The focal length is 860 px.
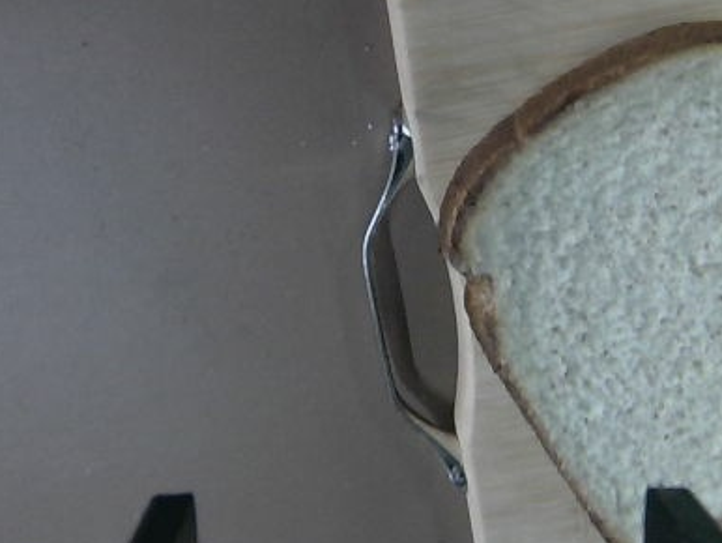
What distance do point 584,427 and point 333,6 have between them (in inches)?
5.09

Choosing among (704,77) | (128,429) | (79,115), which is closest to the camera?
(704,77)

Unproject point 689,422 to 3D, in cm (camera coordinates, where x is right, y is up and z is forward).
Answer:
(8.9, -4.1, 23.8)

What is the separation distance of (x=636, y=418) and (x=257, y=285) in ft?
0.359

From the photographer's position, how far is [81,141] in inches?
8.72

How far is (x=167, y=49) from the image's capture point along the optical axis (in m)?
0.212

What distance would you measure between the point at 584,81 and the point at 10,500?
0.692ft

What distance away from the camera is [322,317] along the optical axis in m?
0.248

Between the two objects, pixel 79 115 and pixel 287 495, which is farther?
pixel 287 495

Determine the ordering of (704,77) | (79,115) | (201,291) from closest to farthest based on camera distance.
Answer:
(704,77) → (79,115) → (201,291)

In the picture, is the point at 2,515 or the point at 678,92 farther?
the point at 2,515

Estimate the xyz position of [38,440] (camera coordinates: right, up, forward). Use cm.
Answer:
(-9.7, -5.0, 26.3)

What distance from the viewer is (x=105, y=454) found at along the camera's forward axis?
0.875ft

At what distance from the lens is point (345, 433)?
0.267 m

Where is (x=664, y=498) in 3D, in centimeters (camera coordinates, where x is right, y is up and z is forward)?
(5.0, -3.7, 14.6)

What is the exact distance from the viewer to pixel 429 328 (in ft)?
0.826

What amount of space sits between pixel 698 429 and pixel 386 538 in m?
0.105

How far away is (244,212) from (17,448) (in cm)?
10.4

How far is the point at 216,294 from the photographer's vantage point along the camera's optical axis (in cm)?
24.3

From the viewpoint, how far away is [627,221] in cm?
21.1

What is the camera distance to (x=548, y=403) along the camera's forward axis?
0.761ft

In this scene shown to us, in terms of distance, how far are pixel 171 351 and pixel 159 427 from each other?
0.089 ft
